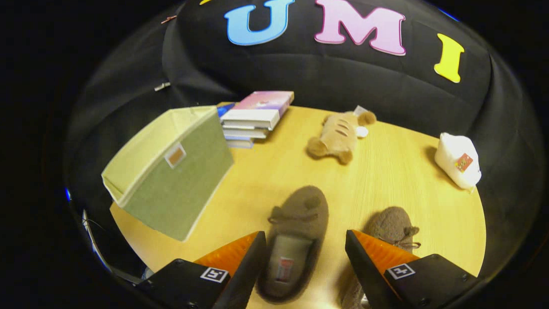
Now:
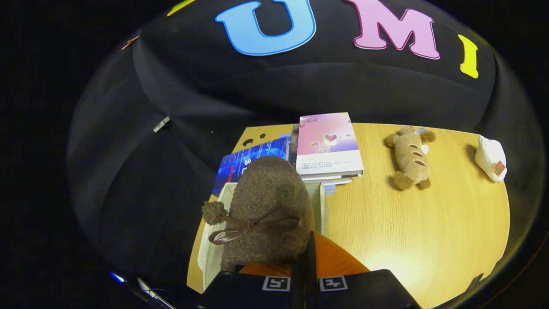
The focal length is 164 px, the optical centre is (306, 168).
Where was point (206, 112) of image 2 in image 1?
[197, 85]
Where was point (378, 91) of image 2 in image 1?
[333, 81]
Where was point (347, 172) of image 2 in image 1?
[257, 121]
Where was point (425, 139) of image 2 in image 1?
[362, 120]
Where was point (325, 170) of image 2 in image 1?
[241, 117]
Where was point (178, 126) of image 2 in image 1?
[174, 91]
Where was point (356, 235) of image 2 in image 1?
[247, 186]
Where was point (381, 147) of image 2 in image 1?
[316, 125]
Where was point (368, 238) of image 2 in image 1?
[256, 192]
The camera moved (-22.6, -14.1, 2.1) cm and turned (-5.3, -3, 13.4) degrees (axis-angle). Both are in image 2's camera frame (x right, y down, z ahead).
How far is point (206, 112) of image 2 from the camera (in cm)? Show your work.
In image 1: (197, 85)
Lens distortion: too large to triangulate
Depth ≈ 63.6 cm
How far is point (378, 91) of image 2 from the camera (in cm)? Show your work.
In image 1: (333, 81)
Lens distortion: too large to triangulate
Depth ≈ 49.6 cm
